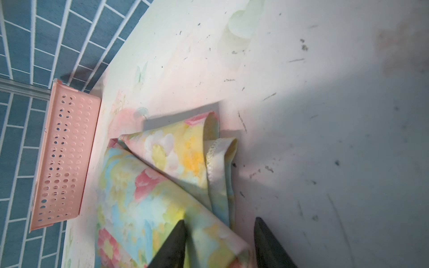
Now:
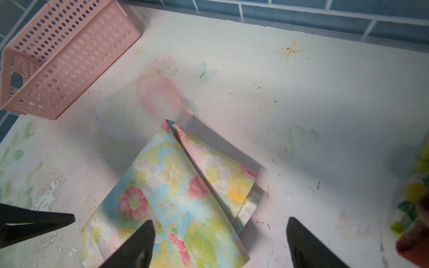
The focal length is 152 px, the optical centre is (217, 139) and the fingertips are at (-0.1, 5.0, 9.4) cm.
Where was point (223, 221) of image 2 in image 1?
[183, 204]
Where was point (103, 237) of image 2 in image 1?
out of view
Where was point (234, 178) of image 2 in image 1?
[180, 141]
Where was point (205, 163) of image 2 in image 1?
[148, 150]
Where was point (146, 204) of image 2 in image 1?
[115, 243]
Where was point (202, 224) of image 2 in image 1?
[164, 225]
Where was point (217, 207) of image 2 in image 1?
[175, 191]
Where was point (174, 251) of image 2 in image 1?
out of view
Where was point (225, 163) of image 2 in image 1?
[166, 131]
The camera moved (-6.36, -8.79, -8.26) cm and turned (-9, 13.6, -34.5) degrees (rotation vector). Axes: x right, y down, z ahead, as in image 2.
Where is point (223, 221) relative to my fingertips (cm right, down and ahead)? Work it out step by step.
In image 1: (183, 204)
Lens distortion: small
With the camera's turn undone = (183, 204) rotated by (9, -13.6, 34.5) degrees = (119, 141)
Shift in x = 119 - 223 = -104 px
Pixels from centre = 119 - 217 = -98 px
Depth = (focal length * move right - pixels from centre * move ahead) / shift = (152 * (-6.36) - (-98) * (-8.26)) / (-104) = (-966.72 - 809.48) / (-104) = -1776.2 / (-104) = 17.1 cm
Right of the camera ≈ 0.6 cm
Down from the camera ≈ 8.6 cm
From the fingertips = (right, down, depth) - fingertips = (0.6, 8.6, 17.1) - (-0.1, 5.0, 9.4) = (0.7, 3.6, 7.7) cm
Between the fingers? no
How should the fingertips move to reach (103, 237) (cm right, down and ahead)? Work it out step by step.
In image 1: out of view, so can't triangulate
Estimated depth ≈ 21.6 cm
Right of the camera ≈ -16.4 cm
Down from the camera ≈ 13.0 cm
From the fingertips = (right, down, depth) - fingertips = (-16.4, 13.0, 21.6) - (-0.1, 5.0, 9.4) = (-16.3, 8.0, 12.2) cm
Between the fingers? no
